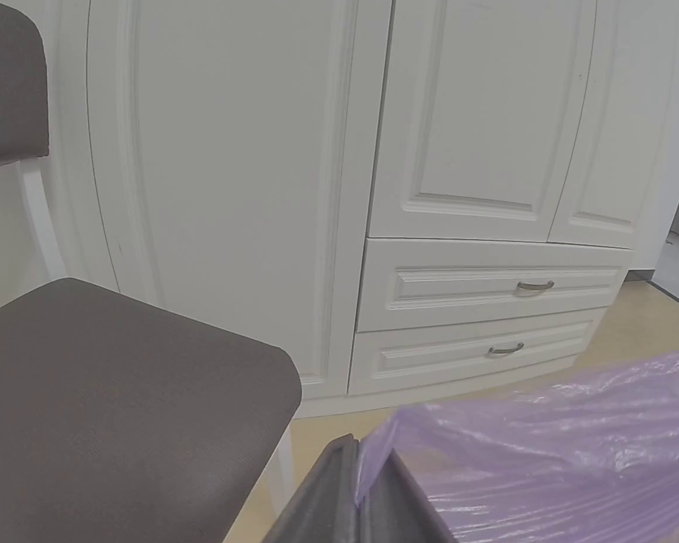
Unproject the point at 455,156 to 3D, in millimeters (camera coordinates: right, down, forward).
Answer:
(180, -182, 443)

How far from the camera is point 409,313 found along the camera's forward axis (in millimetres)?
560

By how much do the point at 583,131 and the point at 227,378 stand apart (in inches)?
27.50

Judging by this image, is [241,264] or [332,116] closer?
[332,116]

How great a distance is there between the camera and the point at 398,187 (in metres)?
0.45

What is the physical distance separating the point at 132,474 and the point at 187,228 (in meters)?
0.35

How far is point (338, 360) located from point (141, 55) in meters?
0.59

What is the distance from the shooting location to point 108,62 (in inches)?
11.53

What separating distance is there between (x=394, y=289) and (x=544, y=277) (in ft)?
1.20

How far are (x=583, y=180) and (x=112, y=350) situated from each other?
794 mm

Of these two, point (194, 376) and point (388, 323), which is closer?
point (194, 376)

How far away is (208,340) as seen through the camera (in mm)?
243

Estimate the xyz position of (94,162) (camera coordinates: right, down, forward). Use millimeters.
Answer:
(-340, -153, 345)

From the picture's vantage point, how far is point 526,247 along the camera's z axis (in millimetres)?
545

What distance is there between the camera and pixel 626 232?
1.959ft

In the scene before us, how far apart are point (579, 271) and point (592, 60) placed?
470mm

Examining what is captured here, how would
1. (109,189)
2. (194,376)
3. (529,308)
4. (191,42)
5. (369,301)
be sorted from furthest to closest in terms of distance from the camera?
(529,308) → (369,301) → (109,189) → (191,42) → (194,376)

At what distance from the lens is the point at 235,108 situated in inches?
14.15

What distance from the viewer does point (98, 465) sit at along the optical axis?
0.13 m

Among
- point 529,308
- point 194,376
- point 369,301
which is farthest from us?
point 529,308

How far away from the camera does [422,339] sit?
0.60 m

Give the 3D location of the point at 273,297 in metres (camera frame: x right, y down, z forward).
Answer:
(-0.108, 0.042, 0.496)

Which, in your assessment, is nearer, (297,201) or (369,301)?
(297,201)
